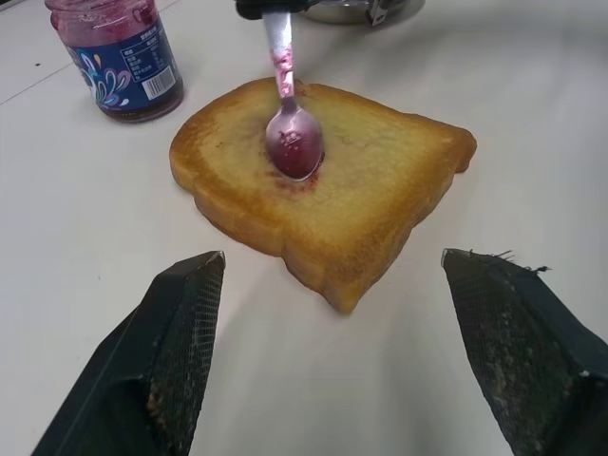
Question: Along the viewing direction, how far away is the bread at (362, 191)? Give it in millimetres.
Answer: The bread at (362, 191) sits about 166 millimetres away.

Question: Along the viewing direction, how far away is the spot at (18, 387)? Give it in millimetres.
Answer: The spot at (18, 387) sits about 144 millimetres away.

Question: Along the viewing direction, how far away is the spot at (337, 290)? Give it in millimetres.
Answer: The spot at (337, 290) sits about 139 millimetres away.

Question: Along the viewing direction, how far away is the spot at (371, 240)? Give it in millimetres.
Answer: The spot at (371, 240) sits about 148 millimetres away.

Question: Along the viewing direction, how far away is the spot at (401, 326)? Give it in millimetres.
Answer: The spot at (401, 326) sits about 146 millimetres away.

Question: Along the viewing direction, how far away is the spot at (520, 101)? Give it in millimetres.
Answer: The spot at (520, 101) sits about 227 millimetres away.

